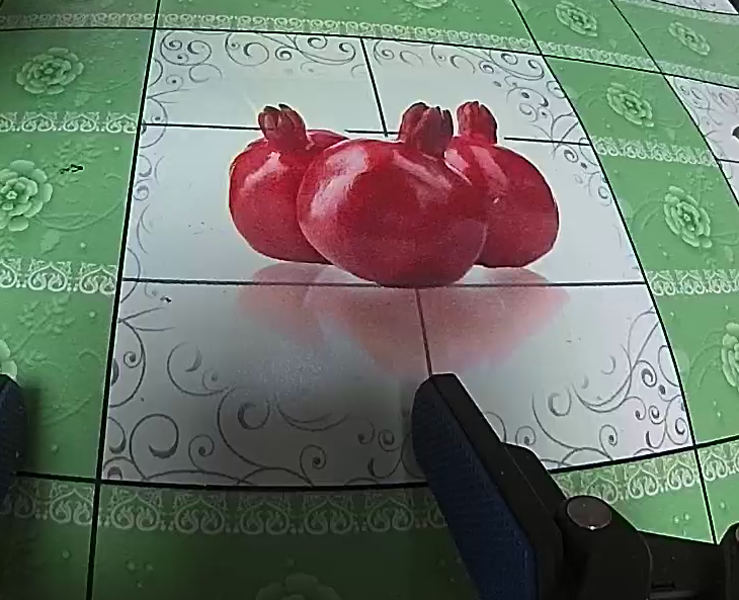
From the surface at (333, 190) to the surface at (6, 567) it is 0.115 meters.
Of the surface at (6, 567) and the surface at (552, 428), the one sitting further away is the surface at (552, 428).
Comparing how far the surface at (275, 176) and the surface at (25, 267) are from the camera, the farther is the surface at (275, 176).
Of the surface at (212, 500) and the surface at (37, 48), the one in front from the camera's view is the surface at (212, 500).
